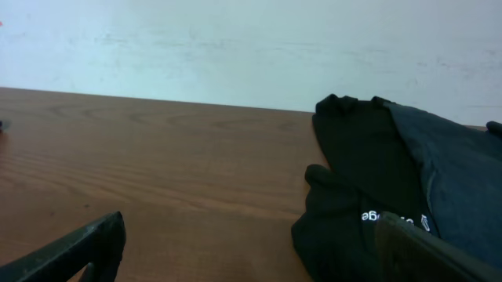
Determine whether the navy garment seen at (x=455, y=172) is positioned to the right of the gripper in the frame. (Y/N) Y.
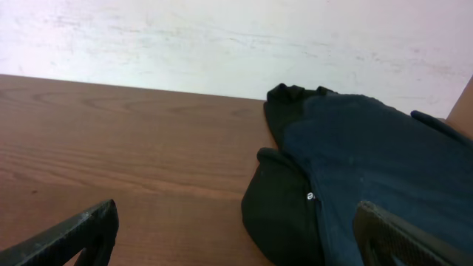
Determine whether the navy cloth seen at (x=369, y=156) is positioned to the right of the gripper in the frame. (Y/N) Y.
